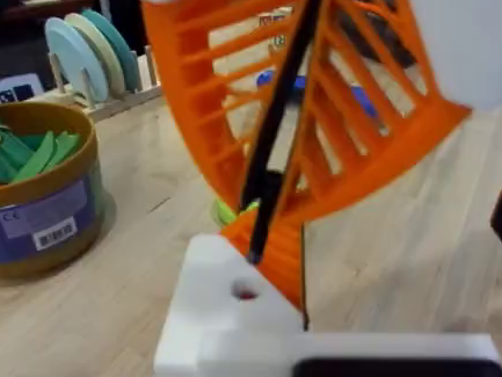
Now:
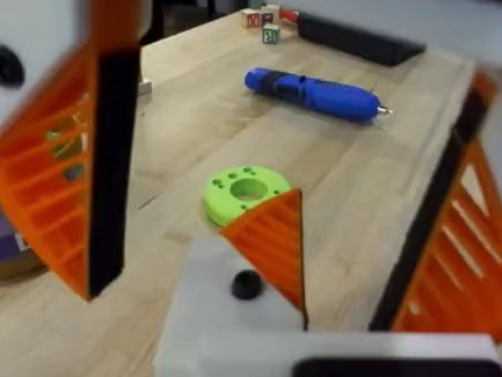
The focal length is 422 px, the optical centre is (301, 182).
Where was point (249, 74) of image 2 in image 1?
[261, 76]
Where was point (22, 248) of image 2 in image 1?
[39, 248]
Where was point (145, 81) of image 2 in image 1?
[158, 84]
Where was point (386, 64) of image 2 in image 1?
[398, 65]
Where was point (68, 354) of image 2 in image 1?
[83, 352]
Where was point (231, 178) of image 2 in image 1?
hidden
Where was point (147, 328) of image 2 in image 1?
[160, 328]
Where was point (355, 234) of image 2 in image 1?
[366, 237]
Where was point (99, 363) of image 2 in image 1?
[112, 361]
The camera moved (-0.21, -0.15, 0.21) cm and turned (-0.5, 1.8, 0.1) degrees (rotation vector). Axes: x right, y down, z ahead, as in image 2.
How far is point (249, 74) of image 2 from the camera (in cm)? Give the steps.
Same point in image 1: (261, 76)
Lens distortion: small
Without the rotation = (261, 76) rotated by (0.5, -1.8, -0.1) degrees = (247, 72)
Disparity in x = 247 - 249 = -2 px, too small to triangulate
Depth by eye ≈ 63.6 cm
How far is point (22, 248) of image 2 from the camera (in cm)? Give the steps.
Same point in image 1: (39, 248)
Lens distortion: small
Without the rotation = (39, 248) rotated by (0.5, -1.8, -0.1) degrees = (21, 246)
Disparity in y = 246 - 248 = -2 px, too small to triangulate
Depth by eye ≈ 31.9 cm
